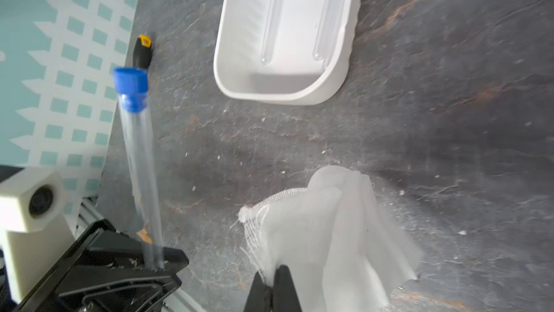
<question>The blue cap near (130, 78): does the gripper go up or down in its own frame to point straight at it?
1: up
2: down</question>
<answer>1: up</answer>
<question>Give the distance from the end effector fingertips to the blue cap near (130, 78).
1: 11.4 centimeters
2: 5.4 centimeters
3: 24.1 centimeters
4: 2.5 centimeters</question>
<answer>1: 11.4 centimeters</answer>
